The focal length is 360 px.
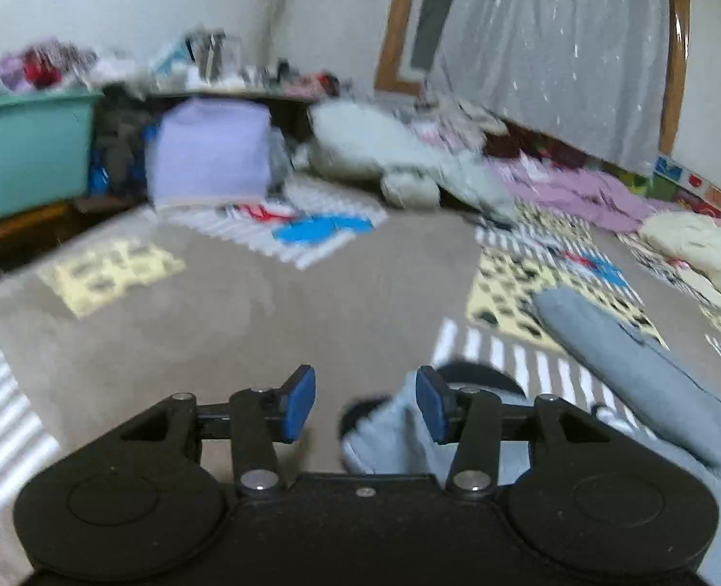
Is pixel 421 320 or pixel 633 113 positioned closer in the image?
pixel 421 320

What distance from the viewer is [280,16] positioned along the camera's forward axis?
1.603 metres

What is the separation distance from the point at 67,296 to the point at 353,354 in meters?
0.266

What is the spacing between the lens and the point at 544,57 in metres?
1.175

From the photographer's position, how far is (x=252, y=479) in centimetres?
5.9

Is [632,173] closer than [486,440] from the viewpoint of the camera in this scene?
No

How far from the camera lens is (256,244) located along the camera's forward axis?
16.31 inches

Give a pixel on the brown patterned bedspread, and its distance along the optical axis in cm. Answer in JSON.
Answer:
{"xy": [229, 318], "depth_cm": 27.8}

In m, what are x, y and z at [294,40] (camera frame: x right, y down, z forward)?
(-0.383, -1.430, 1.645)

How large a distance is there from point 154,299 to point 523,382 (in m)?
0.320

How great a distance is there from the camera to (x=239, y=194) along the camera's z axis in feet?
1.747

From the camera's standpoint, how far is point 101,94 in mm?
660

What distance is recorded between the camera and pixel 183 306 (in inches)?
10.90

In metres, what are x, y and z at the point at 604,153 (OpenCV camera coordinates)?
(1.088, -0.623, 1.242)

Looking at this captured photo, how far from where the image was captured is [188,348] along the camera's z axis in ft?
0.765

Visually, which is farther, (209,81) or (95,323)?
(209,81)

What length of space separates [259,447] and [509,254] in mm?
556

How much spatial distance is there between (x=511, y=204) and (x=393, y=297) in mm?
579
